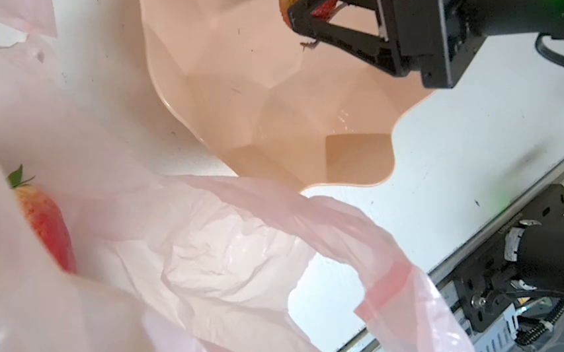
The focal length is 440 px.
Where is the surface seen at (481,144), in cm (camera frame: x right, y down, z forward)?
(20.2, -3.1, 50.6)

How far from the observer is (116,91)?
0.945 ft

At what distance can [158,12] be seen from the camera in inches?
11.94

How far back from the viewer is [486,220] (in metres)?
0.51

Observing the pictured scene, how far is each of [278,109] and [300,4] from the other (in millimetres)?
88

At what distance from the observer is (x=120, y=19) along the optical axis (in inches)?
11.42

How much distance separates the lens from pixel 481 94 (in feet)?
1.66

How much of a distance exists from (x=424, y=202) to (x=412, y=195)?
0.056 ft

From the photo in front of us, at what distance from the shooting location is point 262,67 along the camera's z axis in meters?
0.35

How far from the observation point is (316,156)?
0.35 metres

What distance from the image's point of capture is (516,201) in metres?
0.54

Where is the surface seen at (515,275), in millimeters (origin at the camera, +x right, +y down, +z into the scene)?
(237, 98, 509)

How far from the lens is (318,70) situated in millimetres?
374

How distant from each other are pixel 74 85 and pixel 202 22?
0.11m

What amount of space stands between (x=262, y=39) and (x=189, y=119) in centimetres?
9.5

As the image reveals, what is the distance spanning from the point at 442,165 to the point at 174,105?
296 millimetres

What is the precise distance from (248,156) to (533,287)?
0.36m

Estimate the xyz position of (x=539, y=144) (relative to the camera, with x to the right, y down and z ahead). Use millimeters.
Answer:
(288, -33, 565)
